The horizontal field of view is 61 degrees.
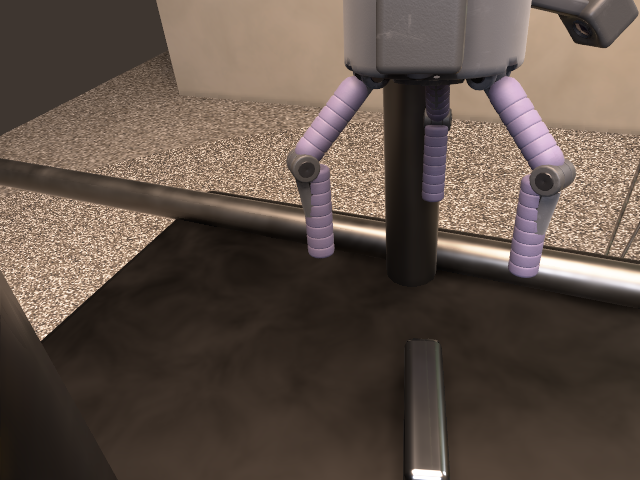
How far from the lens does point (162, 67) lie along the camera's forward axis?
11.692 ft

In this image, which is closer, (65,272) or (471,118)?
(65,272)

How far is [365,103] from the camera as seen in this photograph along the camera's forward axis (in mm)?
2652

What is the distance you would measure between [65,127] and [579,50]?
8.171 ft

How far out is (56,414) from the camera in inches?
4.65

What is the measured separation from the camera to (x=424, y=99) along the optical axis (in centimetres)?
33.4

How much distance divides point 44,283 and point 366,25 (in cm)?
180.6

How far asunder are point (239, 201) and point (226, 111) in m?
2.456

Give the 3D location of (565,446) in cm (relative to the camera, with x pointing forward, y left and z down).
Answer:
(30.3, -13.8, 11.6)

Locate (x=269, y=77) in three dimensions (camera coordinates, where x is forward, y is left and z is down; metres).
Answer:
(2.791, 0.262, -0.843)

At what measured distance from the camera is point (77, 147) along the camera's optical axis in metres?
2.627

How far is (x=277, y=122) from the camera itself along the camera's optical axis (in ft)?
8.728

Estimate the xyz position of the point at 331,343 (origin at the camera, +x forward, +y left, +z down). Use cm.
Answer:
(38.2, -0.8, 7.4)

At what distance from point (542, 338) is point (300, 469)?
18.6 cm

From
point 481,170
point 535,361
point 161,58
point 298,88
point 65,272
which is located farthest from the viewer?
point 161,58

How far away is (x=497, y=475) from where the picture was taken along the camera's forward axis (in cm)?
29.3

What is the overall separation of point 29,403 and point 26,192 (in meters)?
2.505

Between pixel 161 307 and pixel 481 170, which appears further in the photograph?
pixel 481 170

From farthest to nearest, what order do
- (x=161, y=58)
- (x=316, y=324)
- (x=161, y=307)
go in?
(x=161, y=58)
(x=161, y=307)
(x=316, y=324)

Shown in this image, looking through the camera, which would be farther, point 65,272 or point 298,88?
point 298,88

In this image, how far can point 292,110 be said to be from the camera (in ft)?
9.083

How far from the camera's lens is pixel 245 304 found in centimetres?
42.4

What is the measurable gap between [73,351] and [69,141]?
2600mm
